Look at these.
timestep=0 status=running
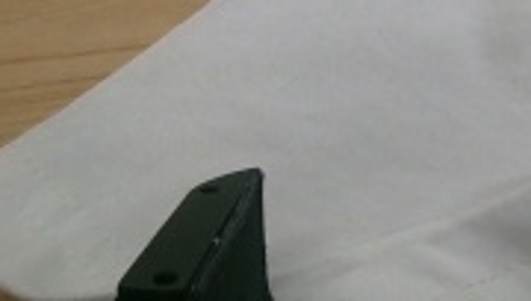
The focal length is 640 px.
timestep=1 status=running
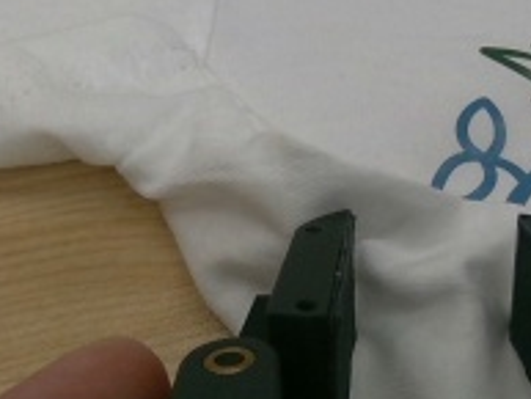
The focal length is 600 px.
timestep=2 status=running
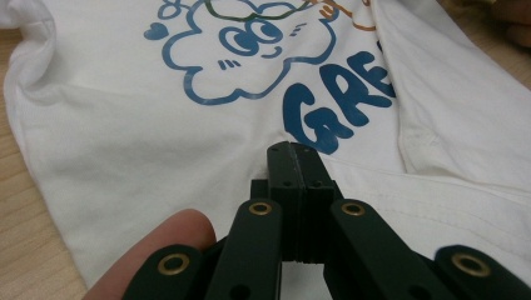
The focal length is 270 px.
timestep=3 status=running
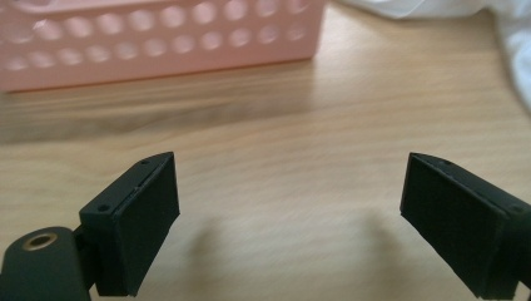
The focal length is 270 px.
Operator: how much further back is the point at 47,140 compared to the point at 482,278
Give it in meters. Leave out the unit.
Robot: 0.081
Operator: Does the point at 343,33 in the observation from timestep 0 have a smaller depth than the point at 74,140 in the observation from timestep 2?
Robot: No.
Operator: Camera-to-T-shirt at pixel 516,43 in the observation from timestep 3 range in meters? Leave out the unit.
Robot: 0.150
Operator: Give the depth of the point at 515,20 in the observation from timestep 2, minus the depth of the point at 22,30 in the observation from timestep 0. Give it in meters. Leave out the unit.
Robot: 0.048
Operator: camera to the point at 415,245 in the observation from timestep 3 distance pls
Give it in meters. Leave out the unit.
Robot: 0.105
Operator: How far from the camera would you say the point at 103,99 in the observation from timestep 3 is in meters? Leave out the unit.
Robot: 0.158
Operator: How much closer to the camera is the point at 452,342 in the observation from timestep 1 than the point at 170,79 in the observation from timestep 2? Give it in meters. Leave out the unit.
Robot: 0.039
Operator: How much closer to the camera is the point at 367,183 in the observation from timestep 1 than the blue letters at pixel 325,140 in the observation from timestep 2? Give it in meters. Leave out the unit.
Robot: 0.023
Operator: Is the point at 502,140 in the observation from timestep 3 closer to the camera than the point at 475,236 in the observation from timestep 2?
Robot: No.
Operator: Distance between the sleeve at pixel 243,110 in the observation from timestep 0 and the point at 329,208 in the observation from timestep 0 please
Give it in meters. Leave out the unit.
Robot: 0.027
